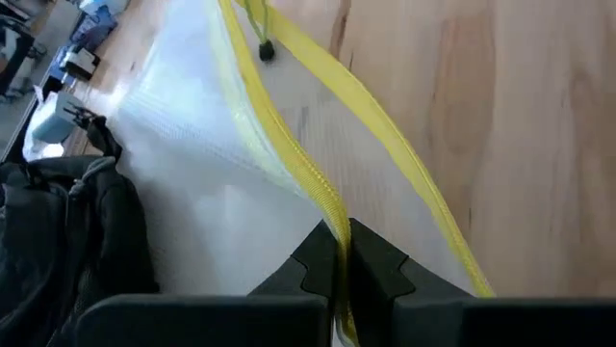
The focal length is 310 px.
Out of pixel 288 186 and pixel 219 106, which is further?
pixel 219 106

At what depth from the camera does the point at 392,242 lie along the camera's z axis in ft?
0.479

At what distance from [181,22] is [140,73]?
0.075m

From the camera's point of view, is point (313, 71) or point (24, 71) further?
point (24, 71)

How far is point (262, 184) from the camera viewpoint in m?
0.200

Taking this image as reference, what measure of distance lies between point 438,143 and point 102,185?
0.223m

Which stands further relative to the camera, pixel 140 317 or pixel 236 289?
pixel 236 289

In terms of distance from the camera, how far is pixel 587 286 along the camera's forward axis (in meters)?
0.108

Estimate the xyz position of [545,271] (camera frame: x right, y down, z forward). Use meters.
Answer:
(0.088, 0.036, 0.116)

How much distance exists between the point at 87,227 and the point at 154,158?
3.33 inches

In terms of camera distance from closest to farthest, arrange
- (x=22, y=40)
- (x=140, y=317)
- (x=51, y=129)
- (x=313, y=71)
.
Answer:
(x=140, y=317)
(x=313, y=71)
(x=51, y=129)
(x=22, y=40)

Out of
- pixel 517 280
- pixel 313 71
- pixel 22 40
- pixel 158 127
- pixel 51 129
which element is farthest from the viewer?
pixel 22 40

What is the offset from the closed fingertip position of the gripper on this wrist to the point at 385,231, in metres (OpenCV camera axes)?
(0.026, 0.008, 0.040)

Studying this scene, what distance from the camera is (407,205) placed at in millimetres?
149

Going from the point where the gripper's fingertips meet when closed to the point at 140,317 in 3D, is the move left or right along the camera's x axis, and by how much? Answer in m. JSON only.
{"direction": "left", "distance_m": 0.029}

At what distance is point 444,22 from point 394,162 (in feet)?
0.293

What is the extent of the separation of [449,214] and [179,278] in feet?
0.563

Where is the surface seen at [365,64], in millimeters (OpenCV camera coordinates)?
(35, -70, 195)

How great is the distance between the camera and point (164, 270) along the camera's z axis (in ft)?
0.705

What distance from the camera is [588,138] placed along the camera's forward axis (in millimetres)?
124

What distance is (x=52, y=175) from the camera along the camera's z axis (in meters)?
0.270

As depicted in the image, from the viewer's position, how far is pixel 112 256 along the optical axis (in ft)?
0.577

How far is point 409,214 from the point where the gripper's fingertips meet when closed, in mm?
52

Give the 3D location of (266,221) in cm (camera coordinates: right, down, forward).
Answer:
(-2.6, 2.7, 18.7)

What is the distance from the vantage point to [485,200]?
13.4 cm

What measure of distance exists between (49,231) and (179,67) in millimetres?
190

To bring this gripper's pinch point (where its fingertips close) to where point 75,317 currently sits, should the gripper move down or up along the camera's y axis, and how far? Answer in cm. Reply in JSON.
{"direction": "down", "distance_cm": 5.2}
